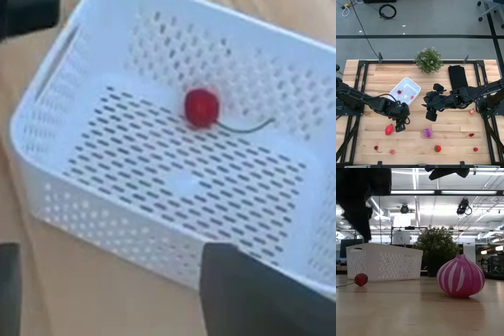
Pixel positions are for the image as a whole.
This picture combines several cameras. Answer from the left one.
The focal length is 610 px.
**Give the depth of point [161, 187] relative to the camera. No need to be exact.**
About 40 centimetres

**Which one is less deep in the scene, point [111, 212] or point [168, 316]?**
Point [111, 212]

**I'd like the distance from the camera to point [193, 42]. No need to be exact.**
About 39 centimetres

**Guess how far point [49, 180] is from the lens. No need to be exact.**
About 30 centimetres

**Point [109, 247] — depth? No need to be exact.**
About 36 centimetres

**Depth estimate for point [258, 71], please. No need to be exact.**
About 40 centimetres

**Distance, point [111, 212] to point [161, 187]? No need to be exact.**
About 9 centimetres

